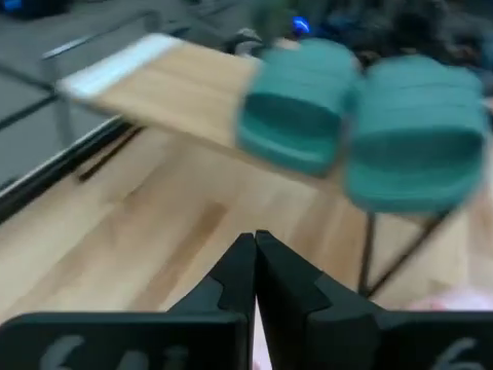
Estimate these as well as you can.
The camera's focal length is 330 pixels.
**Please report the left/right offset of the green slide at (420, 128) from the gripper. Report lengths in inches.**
Right 5.6 inches.

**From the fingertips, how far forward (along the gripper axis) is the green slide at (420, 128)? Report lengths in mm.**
160 millimeters.

